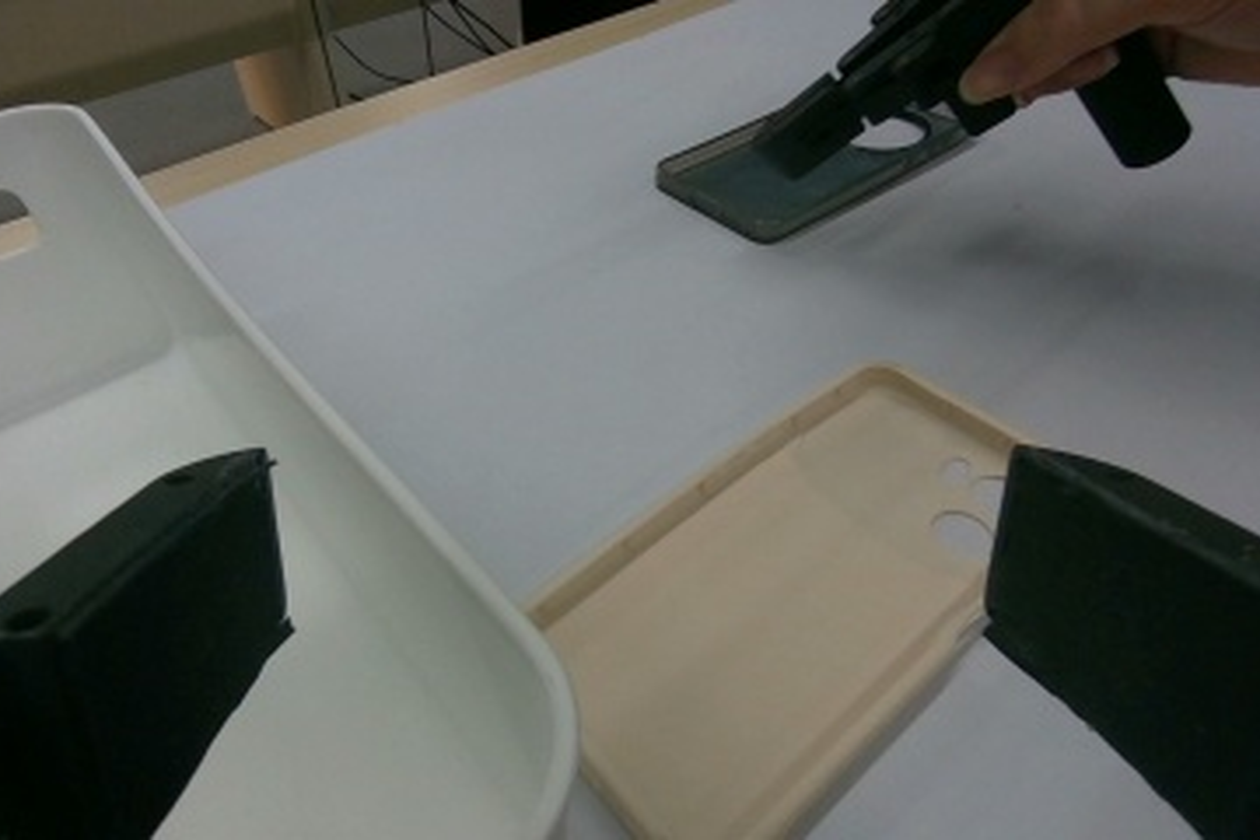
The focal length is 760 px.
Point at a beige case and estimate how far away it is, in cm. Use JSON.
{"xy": [778, 614], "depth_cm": 21.0}
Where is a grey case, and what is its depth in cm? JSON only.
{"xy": [708, 187], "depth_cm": 36.8}
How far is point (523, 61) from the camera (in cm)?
56.8
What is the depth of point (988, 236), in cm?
34.0
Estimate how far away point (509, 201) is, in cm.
37.9
